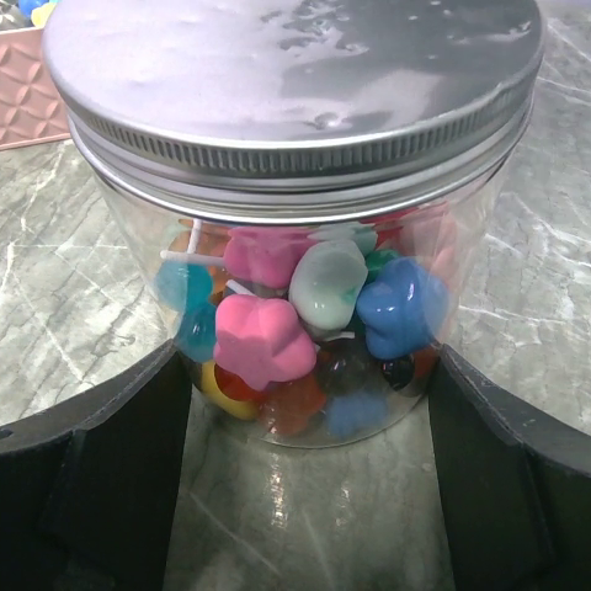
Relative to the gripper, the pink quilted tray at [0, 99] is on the left.
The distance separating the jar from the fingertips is 97 millimetres.
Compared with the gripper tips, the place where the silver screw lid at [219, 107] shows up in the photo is higher.
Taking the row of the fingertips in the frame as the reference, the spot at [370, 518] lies below it.
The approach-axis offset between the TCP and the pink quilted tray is 118 millimetres.
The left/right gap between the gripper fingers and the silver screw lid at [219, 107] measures 8 millimetres left.
